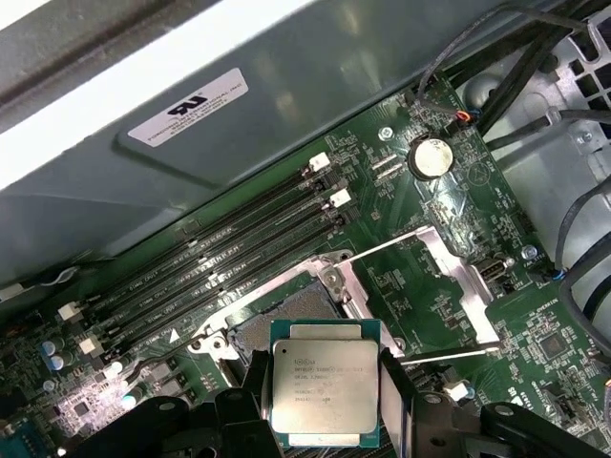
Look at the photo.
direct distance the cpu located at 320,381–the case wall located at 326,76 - 11.5 centimeters.
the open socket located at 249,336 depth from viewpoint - 20.6 centimeters.
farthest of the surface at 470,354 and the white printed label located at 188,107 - The surface at 470,354.
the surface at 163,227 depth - 20.8 centimeters.
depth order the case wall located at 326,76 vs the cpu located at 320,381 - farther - The cpu.
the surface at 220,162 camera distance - 15.4 centimeters.
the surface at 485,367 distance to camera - 20.9 centimeters.
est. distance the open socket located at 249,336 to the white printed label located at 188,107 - 14.3 centimeters.
